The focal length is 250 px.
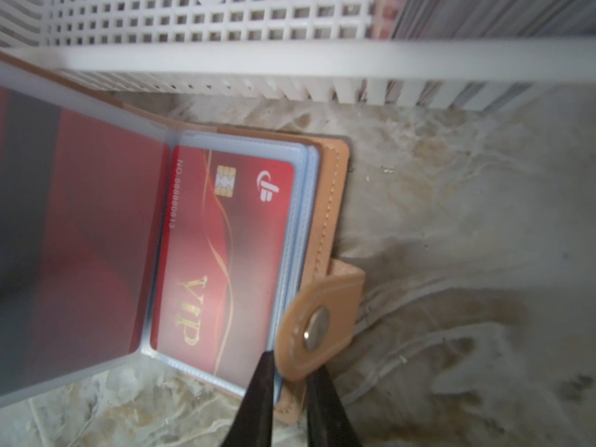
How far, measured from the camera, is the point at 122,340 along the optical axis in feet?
0.33

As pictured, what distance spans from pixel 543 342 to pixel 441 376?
31 millimetres

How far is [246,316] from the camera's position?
0.10 m

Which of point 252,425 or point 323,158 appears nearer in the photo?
point 252,425

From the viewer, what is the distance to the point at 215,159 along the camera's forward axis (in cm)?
9.8

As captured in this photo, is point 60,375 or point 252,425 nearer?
point 252,425

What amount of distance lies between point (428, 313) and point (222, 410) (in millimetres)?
95

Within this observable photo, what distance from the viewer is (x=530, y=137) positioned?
0.08 meters

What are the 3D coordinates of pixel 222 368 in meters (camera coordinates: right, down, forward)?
(-0.030, 0.054, 0.099)

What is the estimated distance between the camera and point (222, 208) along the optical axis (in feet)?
0.32

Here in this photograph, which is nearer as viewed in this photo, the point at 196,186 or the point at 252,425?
the point at 252,425

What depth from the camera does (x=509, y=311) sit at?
8.2 centimetres

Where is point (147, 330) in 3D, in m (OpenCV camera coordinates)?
(-0.067, 0.044, 0.109)

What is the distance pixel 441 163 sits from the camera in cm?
8.7

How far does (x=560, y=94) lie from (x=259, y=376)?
123mm

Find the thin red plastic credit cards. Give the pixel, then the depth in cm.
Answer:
(224,251), 9.8 cm

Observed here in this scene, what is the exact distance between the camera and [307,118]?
0.10 m

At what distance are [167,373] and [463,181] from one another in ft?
0.48
